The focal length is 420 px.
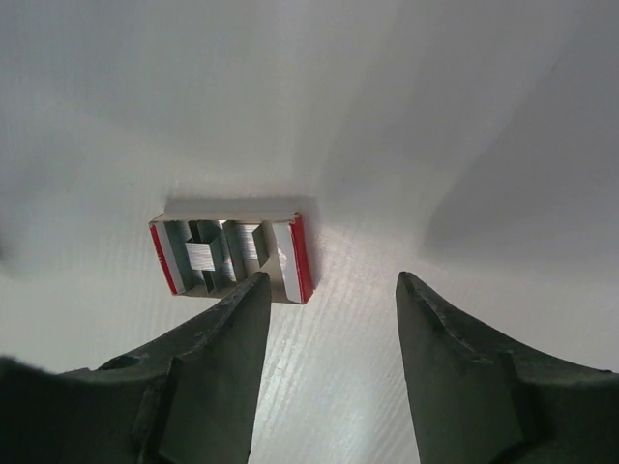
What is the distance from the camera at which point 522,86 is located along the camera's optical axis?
0.121 metres

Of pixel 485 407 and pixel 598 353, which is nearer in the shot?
pixel 485 407

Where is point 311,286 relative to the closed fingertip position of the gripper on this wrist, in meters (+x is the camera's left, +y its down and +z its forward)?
(0.007, 0.006, 0.028)

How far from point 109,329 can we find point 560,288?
227 mm

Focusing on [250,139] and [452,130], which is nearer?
[452,130]

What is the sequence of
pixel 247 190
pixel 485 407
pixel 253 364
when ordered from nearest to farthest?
pixel 485 407, pixel 253 364, pixel 247 190

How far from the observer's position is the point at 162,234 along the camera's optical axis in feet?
0.599

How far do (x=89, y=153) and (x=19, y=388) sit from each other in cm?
17.6

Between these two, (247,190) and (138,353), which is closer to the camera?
(138,353)

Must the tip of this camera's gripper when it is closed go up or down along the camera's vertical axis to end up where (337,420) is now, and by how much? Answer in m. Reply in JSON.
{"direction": "down", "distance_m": 0.079}

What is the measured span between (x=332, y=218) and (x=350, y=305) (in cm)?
4.1

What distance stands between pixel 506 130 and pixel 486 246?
0.135 ft

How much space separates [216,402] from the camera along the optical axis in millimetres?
82

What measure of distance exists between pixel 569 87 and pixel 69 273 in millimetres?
243

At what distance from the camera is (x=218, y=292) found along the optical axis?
18.9 cm

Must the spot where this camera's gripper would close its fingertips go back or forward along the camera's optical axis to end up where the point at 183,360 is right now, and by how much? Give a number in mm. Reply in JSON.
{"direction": "back", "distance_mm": 74}

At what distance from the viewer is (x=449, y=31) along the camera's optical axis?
0.399 feet

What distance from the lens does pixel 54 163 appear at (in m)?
0.200

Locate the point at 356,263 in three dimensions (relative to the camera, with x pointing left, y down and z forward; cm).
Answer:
(-1.9, 1.3, 16.7)

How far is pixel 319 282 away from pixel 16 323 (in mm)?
211

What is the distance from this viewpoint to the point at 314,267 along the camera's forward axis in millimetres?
174

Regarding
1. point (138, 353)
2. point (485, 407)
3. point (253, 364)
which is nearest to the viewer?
point (485, 407)

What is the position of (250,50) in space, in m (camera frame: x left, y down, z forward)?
(0.020, -0.063, 0.145)

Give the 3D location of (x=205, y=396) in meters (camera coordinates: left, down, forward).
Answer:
(0.018, 0.029, 0.075)

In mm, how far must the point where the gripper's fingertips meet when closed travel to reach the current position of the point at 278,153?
52

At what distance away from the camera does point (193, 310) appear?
8.29 inches

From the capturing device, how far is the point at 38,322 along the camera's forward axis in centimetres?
26.2
